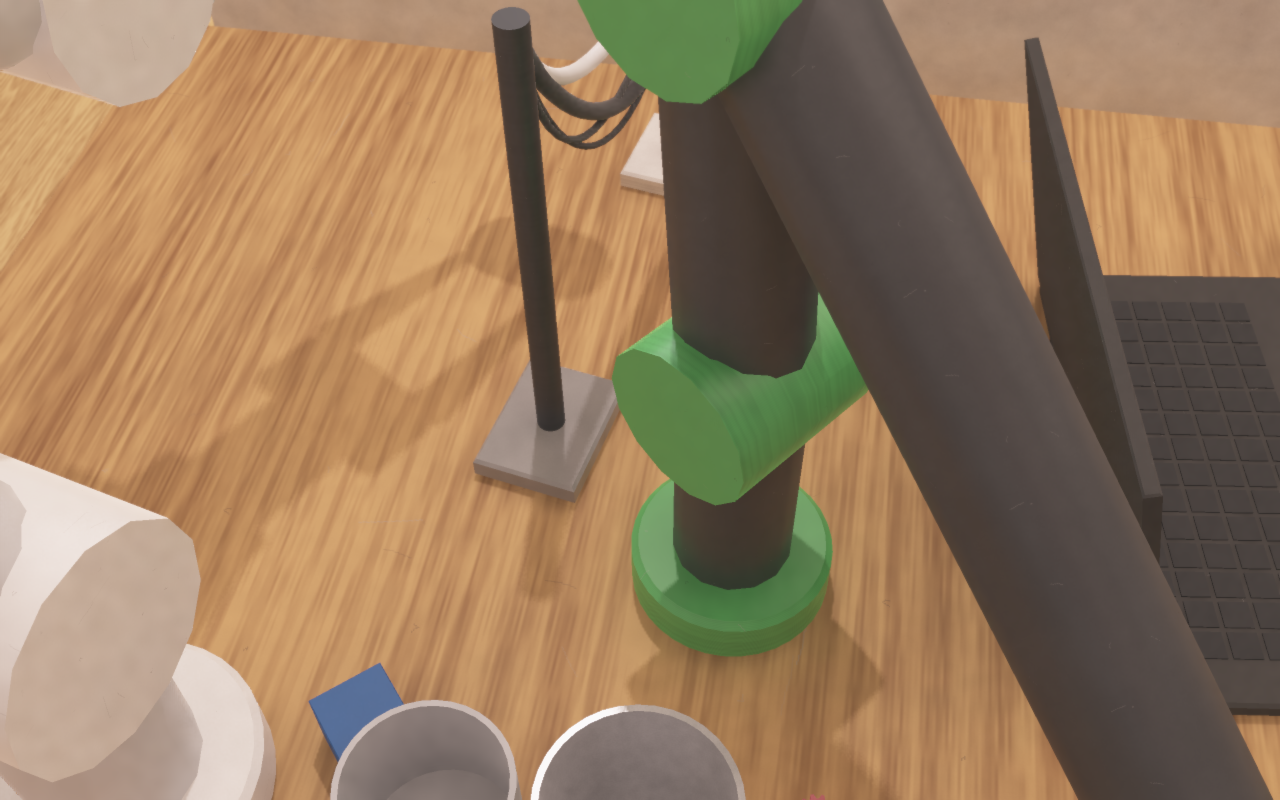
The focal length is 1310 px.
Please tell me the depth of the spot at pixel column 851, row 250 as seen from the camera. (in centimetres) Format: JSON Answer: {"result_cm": 44.5}
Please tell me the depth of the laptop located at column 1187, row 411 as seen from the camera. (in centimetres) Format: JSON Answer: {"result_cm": 81.0}
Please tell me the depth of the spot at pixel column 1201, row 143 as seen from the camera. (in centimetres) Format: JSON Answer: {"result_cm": 98.9}
